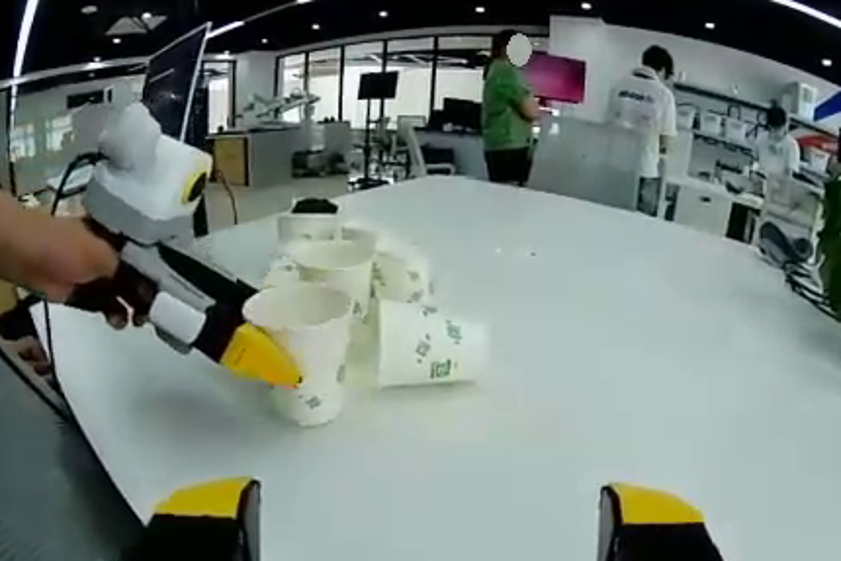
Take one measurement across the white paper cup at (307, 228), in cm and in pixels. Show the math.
Real size ≈ 6.8 cm
Edge pixels: (278, 228), (339, 228)
Size in the image = 339 - 278 = 61 px
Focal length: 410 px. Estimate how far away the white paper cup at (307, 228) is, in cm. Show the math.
Distance from the camera = focal length · real size / size in the image = 410 · 6.8 / 61 = 45.7 cm
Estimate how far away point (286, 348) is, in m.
0.237
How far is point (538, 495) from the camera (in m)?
0.221
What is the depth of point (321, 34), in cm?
467.5
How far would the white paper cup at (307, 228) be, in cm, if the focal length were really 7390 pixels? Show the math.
Distance from the camera = focal length · real size / size in the image = 7390 · 6.8 / 61 = 823.8 cm
